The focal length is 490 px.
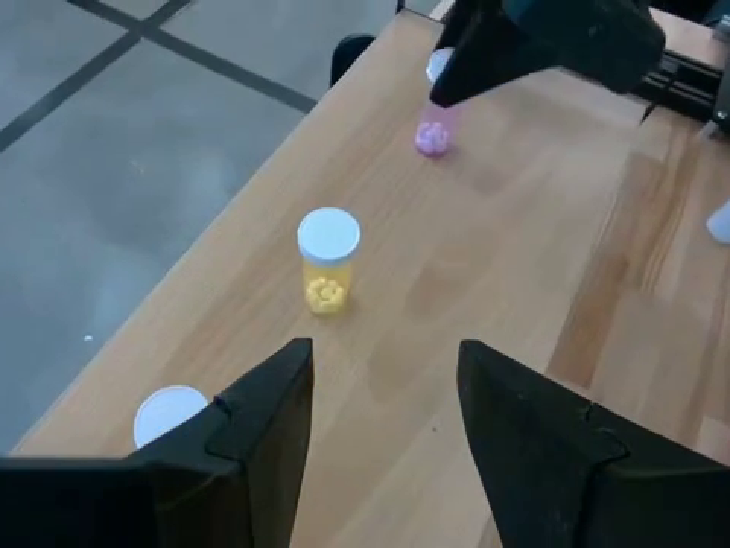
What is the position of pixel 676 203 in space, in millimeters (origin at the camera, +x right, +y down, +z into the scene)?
(315, -72, 506)

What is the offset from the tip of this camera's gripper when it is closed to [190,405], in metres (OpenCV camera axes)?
(-0.067, 0.025, 0.057)

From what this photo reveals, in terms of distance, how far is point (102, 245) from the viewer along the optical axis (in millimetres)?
1345

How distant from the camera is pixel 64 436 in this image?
0.705 feet

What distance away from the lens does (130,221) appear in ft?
4.557

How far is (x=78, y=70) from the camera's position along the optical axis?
65.23 inches

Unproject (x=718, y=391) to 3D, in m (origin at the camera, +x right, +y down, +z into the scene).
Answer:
(0.290, 0.097, 0.409)

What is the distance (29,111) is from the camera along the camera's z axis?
1.552 metres

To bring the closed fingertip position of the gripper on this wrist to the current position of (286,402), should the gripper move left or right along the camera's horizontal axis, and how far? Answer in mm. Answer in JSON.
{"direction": "left", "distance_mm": 19}

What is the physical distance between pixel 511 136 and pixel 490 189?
0.158 feet

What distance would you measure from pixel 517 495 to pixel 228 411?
0.157 feet

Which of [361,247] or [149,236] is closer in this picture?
[361,247]

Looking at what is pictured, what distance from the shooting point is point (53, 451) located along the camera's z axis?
211 millimetres

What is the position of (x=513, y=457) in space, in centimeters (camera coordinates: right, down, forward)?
(2.4, 3.0, 8.1)

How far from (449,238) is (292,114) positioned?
4.840 feet

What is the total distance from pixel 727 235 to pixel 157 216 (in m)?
1.329

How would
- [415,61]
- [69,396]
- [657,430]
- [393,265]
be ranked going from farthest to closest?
[657,430] > [415,61] > [393,265] > [69,396]

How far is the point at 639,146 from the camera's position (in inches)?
21.34

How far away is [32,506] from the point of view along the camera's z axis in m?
0.033

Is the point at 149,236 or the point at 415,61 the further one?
the point at 149,236

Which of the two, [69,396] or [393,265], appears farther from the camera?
[393,265]

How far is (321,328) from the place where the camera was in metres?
0.250

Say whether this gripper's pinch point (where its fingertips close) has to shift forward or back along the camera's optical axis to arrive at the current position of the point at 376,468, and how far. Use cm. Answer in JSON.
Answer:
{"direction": "forward", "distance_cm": 10.9}

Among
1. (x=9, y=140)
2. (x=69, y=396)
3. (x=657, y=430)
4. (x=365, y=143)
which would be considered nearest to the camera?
(x=69, y=396)

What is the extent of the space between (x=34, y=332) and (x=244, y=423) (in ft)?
4.661

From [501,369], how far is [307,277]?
153 millimetres

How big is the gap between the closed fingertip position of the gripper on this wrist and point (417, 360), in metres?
0.139
